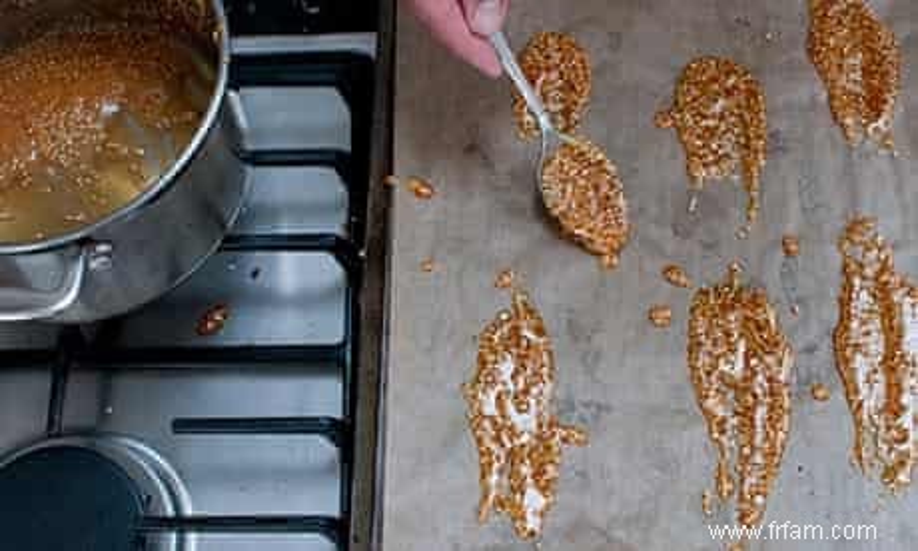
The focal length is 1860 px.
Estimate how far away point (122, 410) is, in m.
0.827
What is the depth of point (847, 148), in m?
0.868
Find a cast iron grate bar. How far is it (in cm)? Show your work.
Location: (246, 526)
Opposite edges: (138, 524), (342, 526)
Size in pixels = √((342 - 138)² + (526 - 524)²) = 204 px
Real size ≈ 8.6 cm
Depth = focal length × real size / size in pixels = 1860 × 8.6 / 204 = 78.4 cm
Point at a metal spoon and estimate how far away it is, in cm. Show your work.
Location: (531, 102)
Opposite edges: (495, 32), (553, 150)
Size in pixels = √((553 - 495)² + (150 - 32)²) = 131 px
Real size ≈ 6.2 cm
Depth = focal length × real size / size in pixels = 1860 × 6.2 / 131 = 88.0 cm
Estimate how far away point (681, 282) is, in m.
0.849
